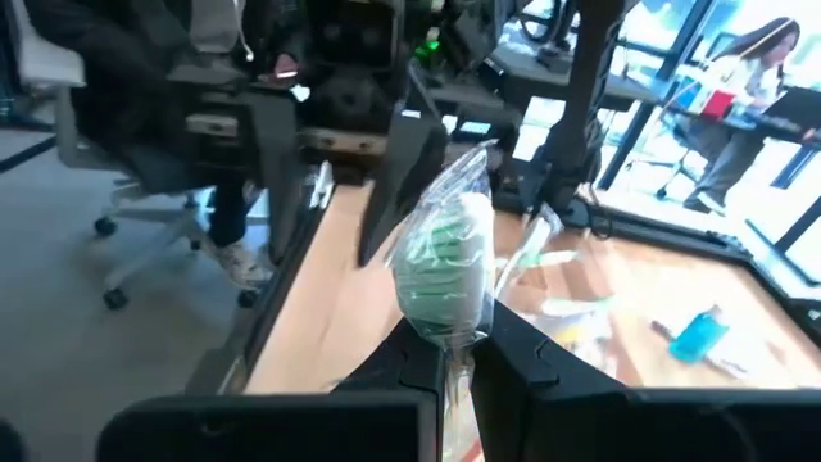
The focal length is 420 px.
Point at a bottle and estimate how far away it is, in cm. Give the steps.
Pixel: (708, 327)
Edges: (679, 359), (722, 313)
Span in pixels = √((722 − 679)² + (359 − 313)²) = 63 px
Physical span ≈ 7.7 cm
Depth = focal length × physical span / span in pixels = 420 × 7.7 / 63 = 51.3 cm
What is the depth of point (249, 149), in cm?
21.6
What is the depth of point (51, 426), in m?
1.030
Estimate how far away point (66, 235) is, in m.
1.518
